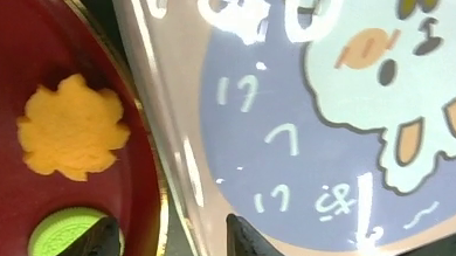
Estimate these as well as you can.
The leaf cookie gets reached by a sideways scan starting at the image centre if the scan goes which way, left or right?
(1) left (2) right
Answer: 1
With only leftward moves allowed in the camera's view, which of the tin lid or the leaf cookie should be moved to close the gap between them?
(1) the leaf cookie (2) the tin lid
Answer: 2
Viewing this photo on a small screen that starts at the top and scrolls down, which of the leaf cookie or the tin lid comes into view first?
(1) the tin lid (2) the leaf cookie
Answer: 1
